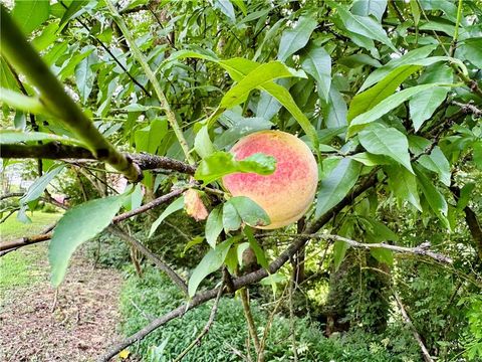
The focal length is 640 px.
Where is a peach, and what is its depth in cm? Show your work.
Position in the image: (281, 182)
Endpoints: (255, 133), (297, 219)
Size in the image = sqrt((297 - 255)^2 + (219 - 133)^2) = 96 px
Actual size: about 7.0 cm
Distance from the camera = focal length * actual size / size in the image = 640 * 7.0 / 96 = 46.7 cm
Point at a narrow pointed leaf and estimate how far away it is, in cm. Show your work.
Position in the image: (79, 231)
Endpoints: (51, 282), (118, 195)
Size in the image = sqrt((118 - 51)^2 + (282 - 195)^2) = 110 px
Actual size: about 5.5 cm
Distance from the camera = focal length * actual size / size in the image = 640 * 5.5 / 110 = 32.0 cm
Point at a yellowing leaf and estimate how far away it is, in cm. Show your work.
Position in the image: (195, 205)
Endpoints: (187, 190), (202, 219)
Size in the image = sqrt((202 - 187)^2 + (219 - 190)^2) = 33 px
Actual size: about 2.4 cm
Distance from the camera = focal length * actual size / size in the image = 640 * 2.4 / 33 = 46.5 cm
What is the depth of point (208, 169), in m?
0.370
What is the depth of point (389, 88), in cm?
47.9
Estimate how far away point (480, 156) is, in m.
0.562
